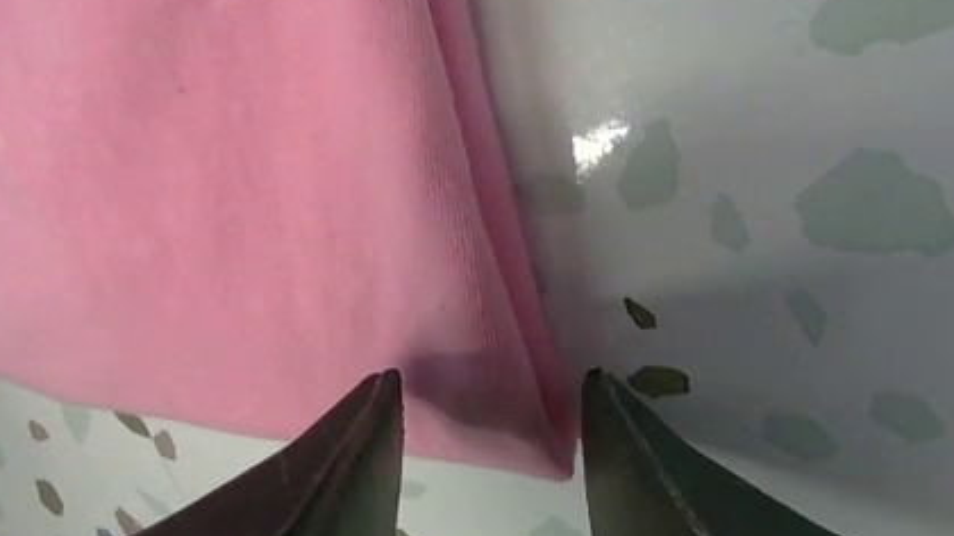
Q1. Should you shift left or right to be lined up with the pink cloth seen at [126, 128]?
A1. left

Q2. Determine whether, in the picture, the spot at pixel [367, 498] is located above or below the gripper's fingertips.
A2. below

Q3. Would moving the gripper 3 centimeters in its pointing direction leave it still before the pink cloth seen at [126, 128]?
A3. yes

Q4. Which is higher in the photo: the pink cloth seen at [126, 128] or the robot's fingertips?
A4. the pink cloth seen at [126, 128]

